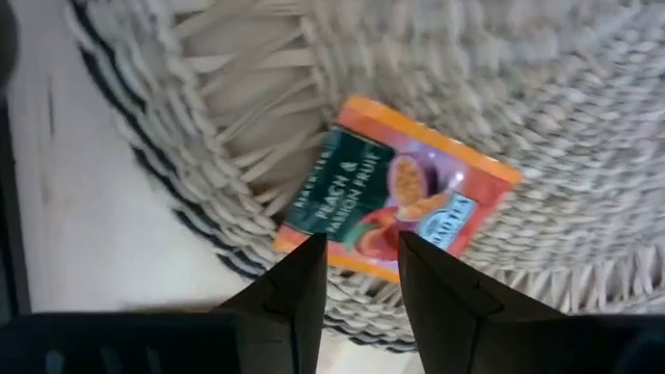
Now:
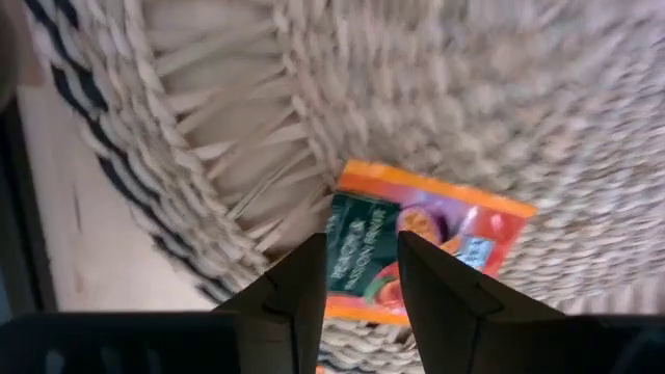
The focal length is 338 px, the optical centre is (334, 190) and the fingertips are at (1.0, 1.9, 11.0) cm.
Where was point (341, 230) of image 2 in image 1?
[332, 167]
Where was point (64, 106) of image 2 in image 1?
out of view
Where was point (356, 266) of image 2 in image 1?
[342, 208]
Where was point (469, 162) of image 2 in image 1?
[467, 118]
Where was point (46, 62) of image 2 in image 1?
out of view
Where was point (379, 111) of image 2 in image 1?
[388, 49]
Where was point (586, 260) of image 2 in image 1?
[556, 235]
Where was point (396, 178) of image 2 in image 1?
[394, 122]
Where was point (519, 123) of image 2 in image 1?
[522, 85]
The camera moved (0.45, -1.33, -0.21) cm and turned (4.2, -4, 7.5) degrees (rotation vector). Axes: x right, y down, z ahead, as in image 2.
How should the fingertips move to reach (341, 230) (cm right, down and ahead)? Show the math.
In image 1: (332, 167)
Lens distortion: small
Corrected for the turn = (332, 167) rotated by (-4.2, 4, -7.5) degrees = (354, 191)
Disparity in y = 191 - 230 = -39 px
Pixels from centre = 191 - 190 = 1 px
Depth = (focal length * move down - pixels from centre * move ahead) / disparity = (338 * (-1.33) - 1 * (-0.21)) / (-39) = (-449.54 - (-0.21)) / (-39) = -449.33 / (-39) = 11.5 cm
Right of the camera = (x - centre x) * depth / focal length = (341 - 334) * 11.5 / 338 = 0.2 cm
Down from the camera = (y - centre y) * depth / focal length = (230 - 190) * 11.5 / 338 = 1.4 cm
Offset = (right, down, depth) - fingertips = (0.2, 1.4, 11.5) - (1.0, 1.9, 11.0) = (-0.8, -0.5, 0.5) cm
If I closed now, would that point be between the fingertips? maybe
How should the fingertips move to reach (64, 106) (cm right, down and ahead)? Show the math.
In image 1: out of view, so can't triangulate
Depth by eye: about 9.8 cm
Right of the camera = (x - centre x) * depth / focal length = (64 - 334) * 9.8 / 338 = -7.8 cm
Down from the camera = (y - centre y) * depth / focal length = (106 - 190) * 9.8 / 338 = -2.4 cm
Offset = (right, down, depth) - fingertips = (-7.8, -2.4, 9.8) - (1.0, 1.9, 11.0) = (-8.8, -4.3, -1.2) cm
If I closed now, would that point be between the fingertips? no
